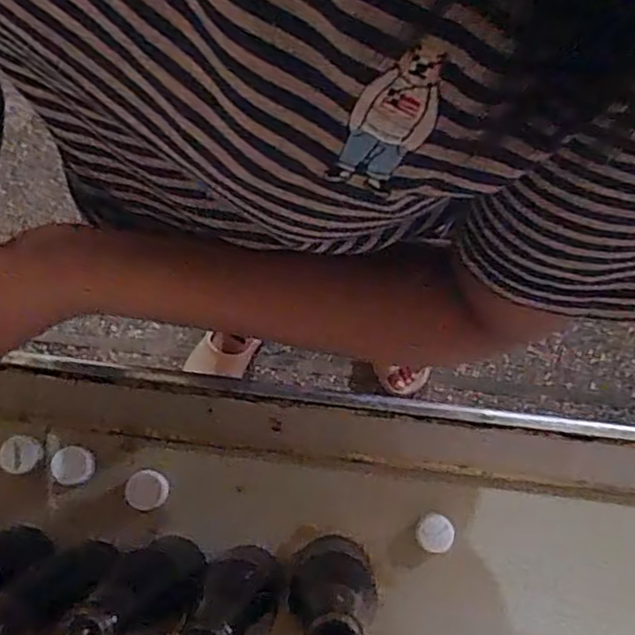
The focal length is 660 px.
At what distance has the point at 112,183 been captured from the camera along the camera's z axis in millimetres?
370

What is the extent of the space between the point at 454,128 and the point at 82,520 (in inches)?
18.21

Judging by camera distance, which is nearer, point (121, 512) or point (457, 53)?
point (457, 53)

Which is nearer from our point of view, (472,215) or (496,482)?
(472,215)

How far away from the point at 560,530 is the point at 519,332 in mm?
265

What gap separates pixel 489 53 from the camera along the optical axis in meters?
0.194

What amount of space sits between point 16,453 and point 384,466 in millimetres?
313

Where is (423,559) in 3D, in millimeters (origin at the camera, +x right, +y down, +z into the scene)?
(87, 197, 536)

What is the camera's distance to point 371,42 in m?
0.203

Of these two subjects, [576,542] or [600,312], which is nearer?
[600,312]

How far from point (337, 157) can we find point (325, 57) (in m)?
0.035

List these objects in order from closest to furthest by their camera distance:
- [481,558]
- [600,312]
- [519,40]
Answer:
[519,40], [600,312], [481,558]

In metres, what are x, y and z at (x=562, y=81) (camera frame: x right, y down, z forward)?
(0.071, -0.068, 0.190)

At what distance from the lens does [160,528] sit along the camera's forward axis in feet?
1.782

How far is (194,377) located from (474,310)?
0.872 feet

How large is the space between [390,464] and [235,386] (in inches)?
6.31

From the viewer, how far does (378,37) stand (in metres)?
0.201

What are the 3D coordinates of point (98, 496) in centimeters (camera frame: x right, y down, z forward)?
(-18.2, 14.9, 54.7)

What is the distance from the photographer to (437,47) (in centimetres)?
19.8

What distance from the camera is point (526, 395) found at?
1.375 meters

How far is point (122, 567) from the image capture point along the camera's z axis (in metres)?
0.462

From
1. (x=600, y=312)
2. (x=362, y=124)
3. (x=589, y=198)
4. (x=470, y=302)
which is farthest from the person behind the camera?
(x=470, y=302)

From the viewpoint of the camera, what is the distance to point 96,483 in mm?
549
